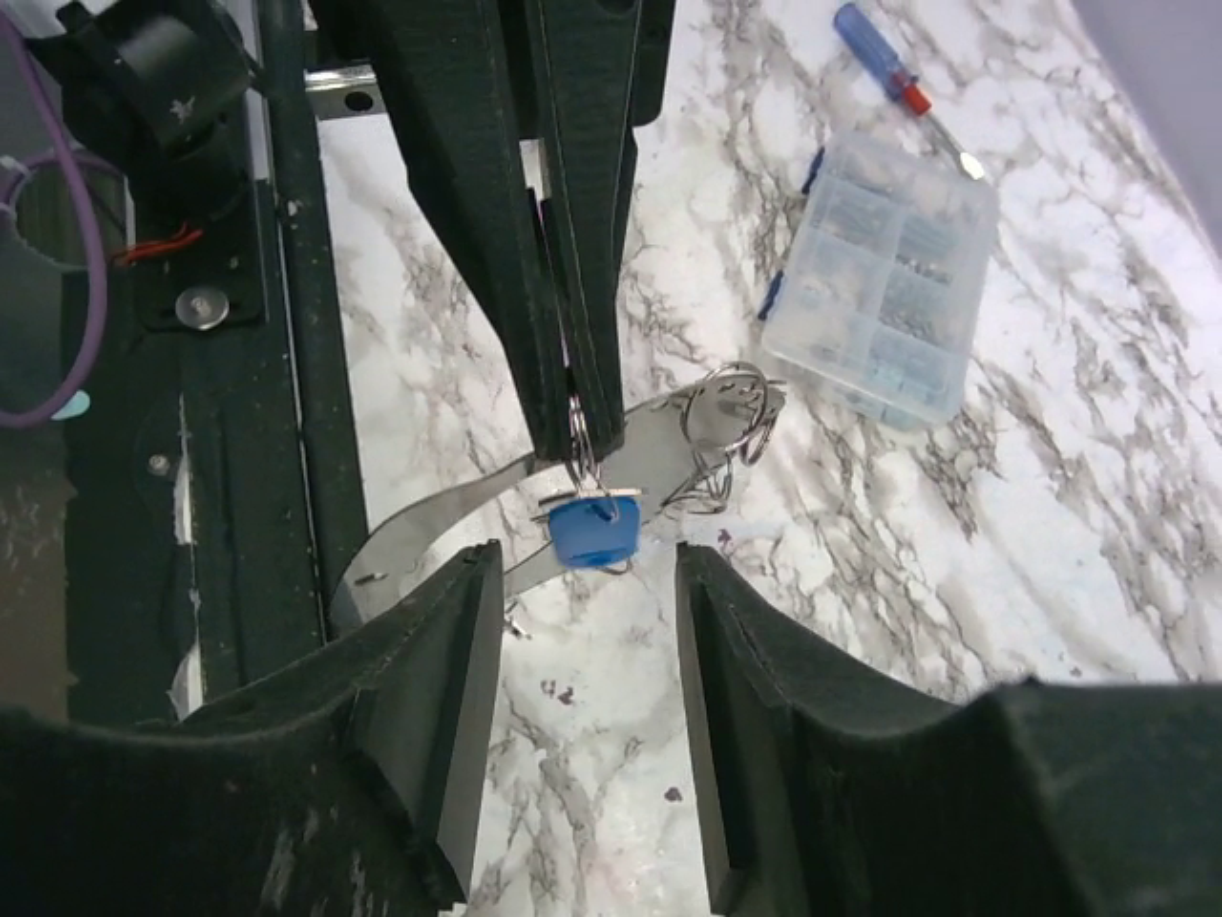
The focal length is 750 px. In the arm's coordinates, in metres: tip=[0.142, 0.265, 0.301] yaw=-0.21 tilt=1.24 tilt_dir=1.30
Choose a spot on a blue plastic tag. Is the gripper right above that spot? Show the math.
Blue plastic tag: pixel (596, 530)
Going straight down, the gripper lands at: (514, 684)
Gap right in the image ≈ 0.002 m
Gap up in the image ≈ 0.009 m
Image right, in the arm's axes = (cos(yaw), sin(yaw)) = (cos(-0.21), sin(-0.21)) = (0.978, -0.208)
Image up, in the arm's axes = (-sin(yaw), cos(yaw)) = (0.208, 0.978)
Move = gap right × image right + gap up × image up = 0.002 × (0.978, -0.208) + 0.009 × (0.208, 0.978) = (0.004, 0.008) m
Target = tip + move = (0.142, 0.265) + (0.004, 0.008) = (0.146, 0.273) m
Distance to move = √(0.004² + 0.008²) = 0.009 m
Lined up (within 0.02 m)? 0.009 < 0.02, so yes
